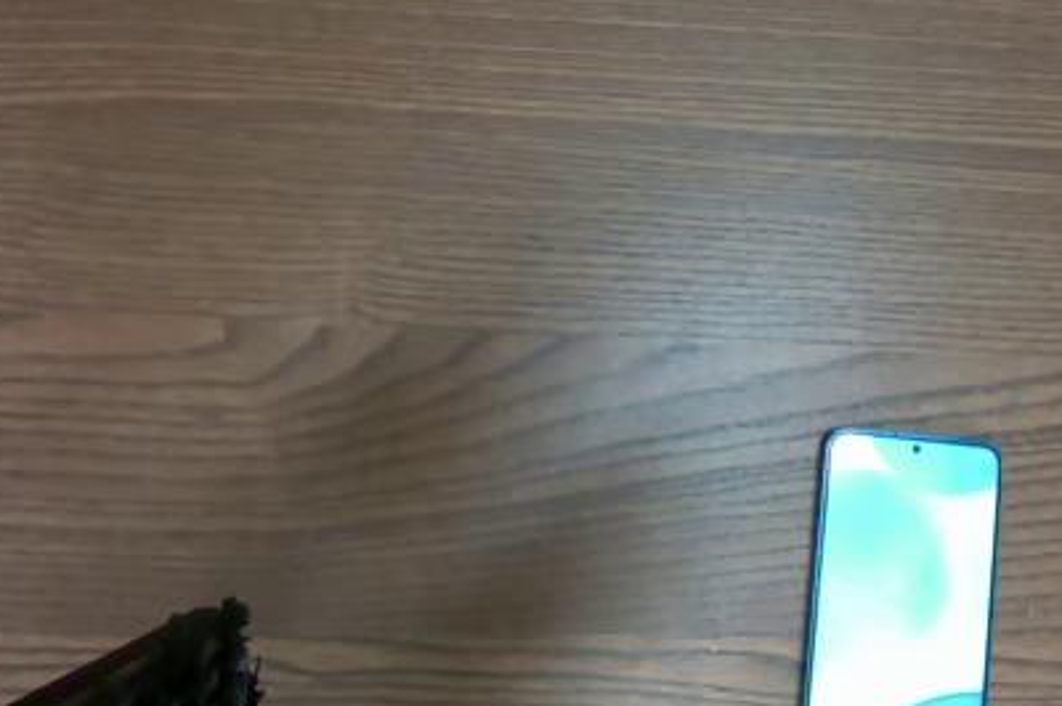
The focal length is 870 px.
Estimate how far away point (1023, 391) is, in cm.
36.9
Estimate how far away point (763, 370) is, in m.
0.358
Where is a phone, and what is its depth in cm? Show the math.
Position in the image: (906, 537)
Endpoints: (812, 626), (989, 638)
Size in the image = sqrt((989 - 812)^2 + (638 - 626)^2) = 177 px
True size ≈ 7.4 cm
Distance from the camera = focal length * true size / size in the image = 870 * 7.4 / 177 = 36.4 cm
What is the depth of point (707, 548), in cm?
35.0
